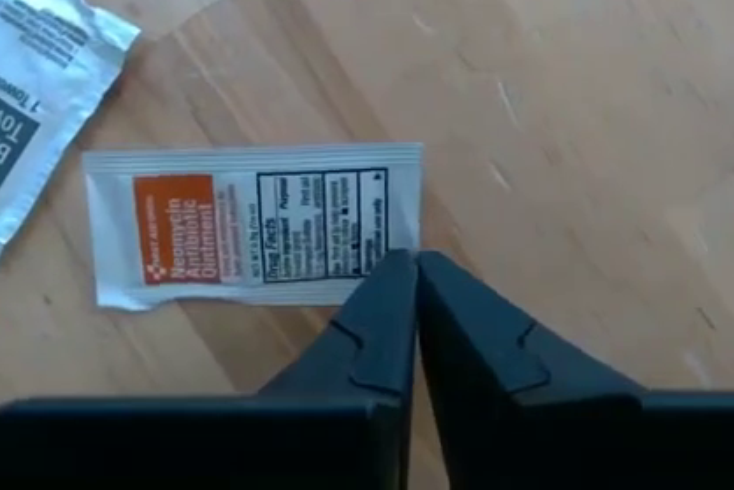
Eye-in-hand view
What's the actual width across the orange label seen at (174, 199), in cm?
1.5 cm
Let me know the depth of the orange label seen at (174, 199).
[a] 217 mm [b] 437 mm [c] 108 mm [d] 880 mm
c
